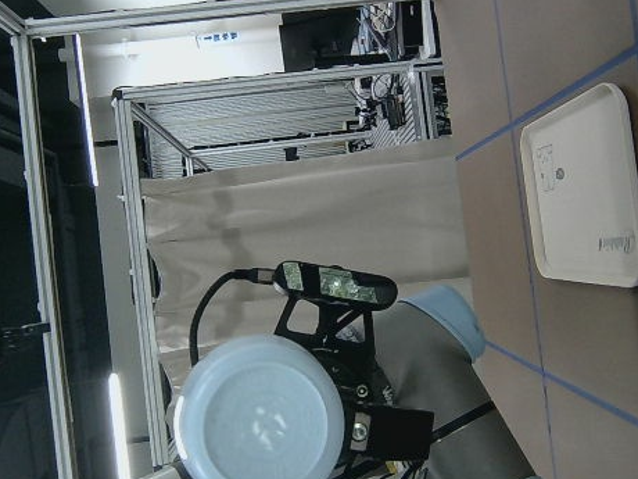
- i need the depth for point (476, 289)
I need it in m. Answer in JSON.
- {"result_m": 1.37}
- Point (483, 410): how much farther than point (429, 418)? I need it in m. Answer in JSON.
- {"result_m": 0.09}
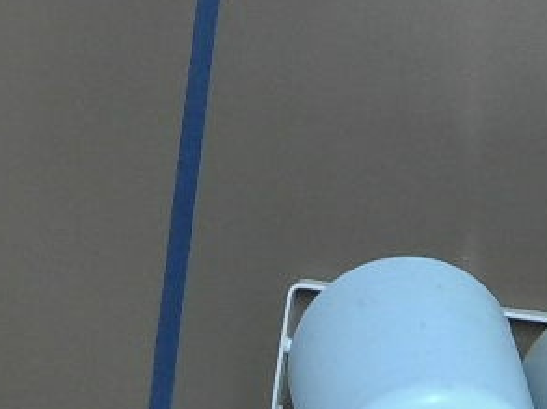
- i need the depth for point (460, 179)
I need it in m. Answer in JSON.
- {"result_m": 0.37}
- Point (86, 341): how much farther than point (352, 324)? I need it in m. Answer in JSON.
- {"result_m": 0.15}
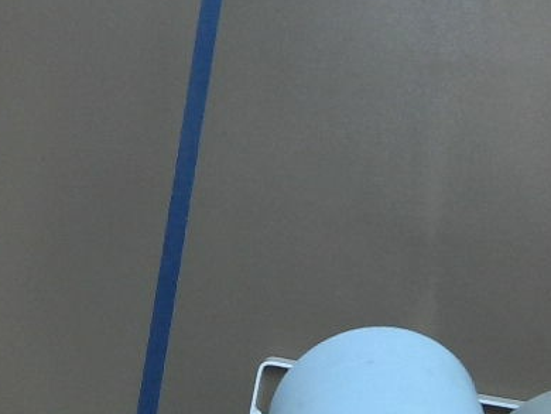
- i need the depth for point (414, 236)
I need it in m. Answer in JSON.
- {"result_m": 0.31}
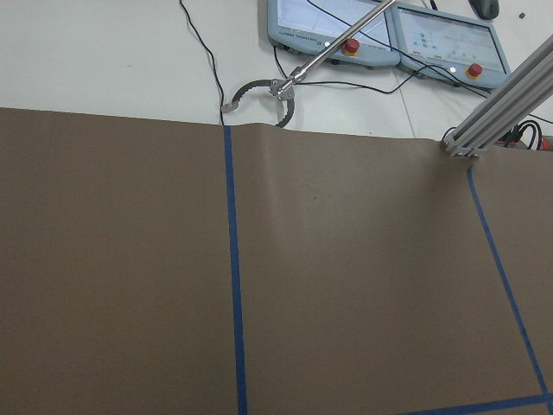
- i need the depth for point (243, 312)
I need it in m. Answer in JSON.
- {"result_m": 0.47}
